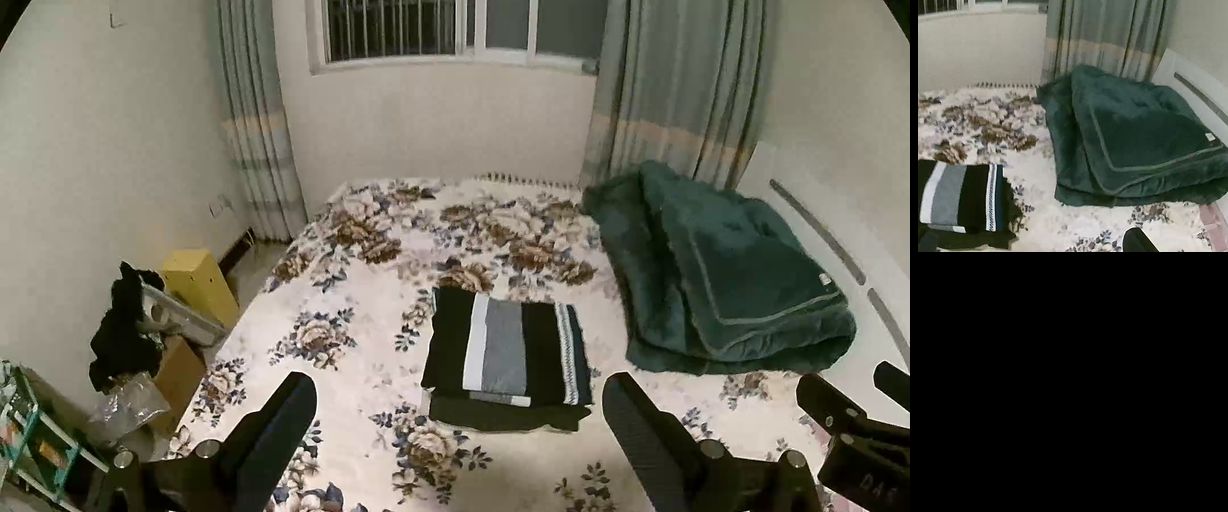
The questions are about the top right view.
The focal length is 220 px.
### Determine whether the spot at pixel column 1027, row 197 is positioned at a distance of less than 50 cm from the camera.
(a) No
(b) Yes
a

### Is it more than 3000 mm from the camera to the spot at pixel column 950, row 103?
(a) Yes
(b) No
b

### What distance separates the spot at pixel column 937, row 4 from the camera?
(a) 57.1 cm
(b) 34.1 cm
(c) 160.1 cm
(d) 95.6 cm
c

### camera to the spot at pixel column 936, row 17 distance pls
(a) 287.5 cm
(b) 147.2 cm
b

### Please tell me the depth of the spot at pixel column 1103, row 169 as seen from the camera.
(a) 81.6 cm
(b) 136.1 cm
a

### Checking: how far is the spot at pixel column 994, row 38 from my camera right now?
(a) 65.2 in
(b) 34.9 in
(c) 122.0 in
a

